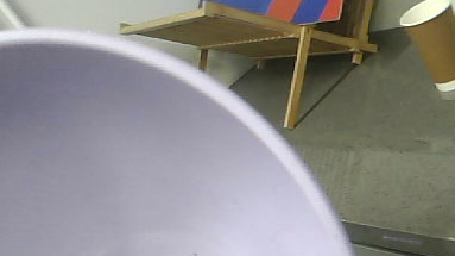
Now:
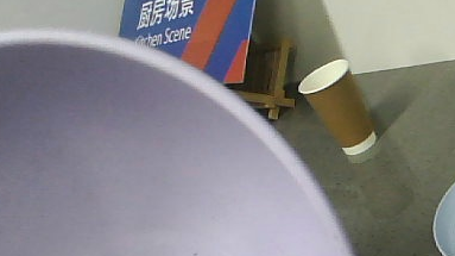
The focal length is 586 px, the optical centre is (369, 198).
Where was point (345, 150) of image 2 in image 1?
[438, 86]
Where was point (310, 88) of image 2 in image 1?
[413, 20]
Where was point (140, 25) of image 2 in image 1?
out of view
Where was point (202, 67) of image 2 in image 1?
[295, 9]
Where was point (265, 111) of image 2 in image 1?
[348, 55]
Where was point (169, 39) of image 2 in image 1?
out of view
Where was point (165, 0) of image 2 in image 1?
out of view
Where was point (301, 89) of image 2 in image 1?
[403, 22]
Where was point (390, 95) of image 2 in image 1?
out of view
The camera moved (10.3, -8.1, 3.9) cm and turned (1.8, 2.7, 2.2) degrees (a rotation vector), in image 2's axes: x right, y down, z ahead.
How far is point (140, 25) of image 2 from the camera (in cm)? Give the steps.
In image 1: out of view, so can't triangulate
Depth ≈ 131.3 cm
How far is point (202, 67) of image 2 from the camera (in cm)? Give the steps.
In image 1: (295, 9)
Lens distortion: small
Corrected for the turn = (295, 9) rotated by (-1.8, -2.7, -2.2) degrees = (261, 31)
Disparity in x = 261 - 202 = 59 px
Pixels from centre = 261 - 369 = -108 px
Depth = (focal length · move right - pixels from centre · move ahead) / disparity = (586 · 10.3 - (-108) · 3.9) / 59 = (6035.8 - (-421.2)) / 59 = 6457 / 59 = 109.4 cm
